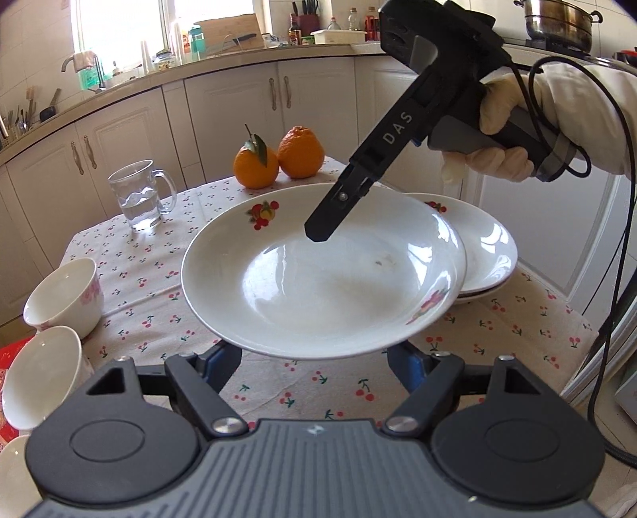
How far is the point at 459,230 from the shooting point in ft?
1.034

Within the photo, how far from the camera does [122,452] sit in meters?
0.043

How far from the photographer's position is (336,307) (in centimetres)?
17.0

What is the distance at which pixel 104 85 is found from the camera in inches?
36.99

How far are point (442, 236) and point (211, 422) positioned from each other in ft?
0.538

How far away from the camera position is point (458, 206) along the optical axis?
32.0 cm

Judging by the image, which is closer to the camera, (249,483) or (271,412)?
(249,483)

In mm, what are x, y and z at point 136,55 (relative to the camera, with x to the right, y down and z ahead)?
(-919, -1092, 1016)

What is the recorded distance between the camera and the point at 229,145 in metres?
1.096

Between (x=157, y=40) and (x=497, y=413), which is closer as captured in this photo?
(x=497, y=413)

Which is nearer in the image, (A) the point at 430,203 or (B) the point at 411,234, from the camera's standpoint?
(B) the point at 411,234

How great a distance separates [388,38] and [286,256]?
18.5 centimetres

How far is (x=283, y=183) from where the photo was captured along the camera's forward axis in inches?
19.42

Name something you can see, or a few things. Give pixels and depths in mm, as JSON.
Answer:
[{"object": "white plate", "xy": [319, 287], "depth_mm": 183}]

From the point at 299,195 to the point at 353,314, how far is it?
114mm

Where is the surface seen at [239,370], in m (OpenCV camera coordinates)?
(-0.058, 0.079, 0.215)

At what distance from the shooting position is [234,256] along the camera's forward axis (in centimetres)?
19.8

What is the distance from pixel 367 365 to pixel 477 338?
3.82 inches
